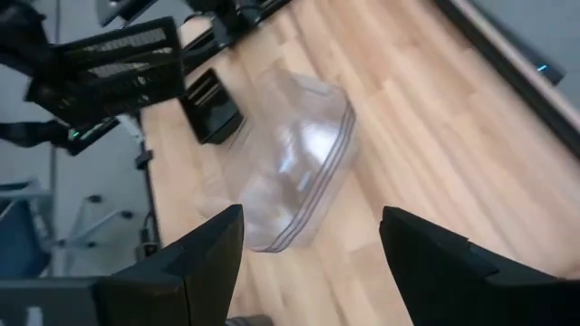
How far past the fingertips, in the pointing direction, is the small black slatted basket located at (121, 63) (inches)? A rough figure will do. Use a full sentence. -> The forward offset of the small black slatted basket located at (121, 63) from the gripper's fingertips along the approach axis is 10 in.
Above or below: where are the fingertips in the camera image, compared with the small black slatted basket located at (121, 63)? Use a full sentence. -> The fingertips appear below the small black slatted basket located at (121, 63) in the camera image.
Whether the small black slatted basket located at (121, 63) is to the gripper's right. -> No
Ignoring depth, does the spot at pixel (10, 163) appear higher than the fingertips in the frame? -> Yes.
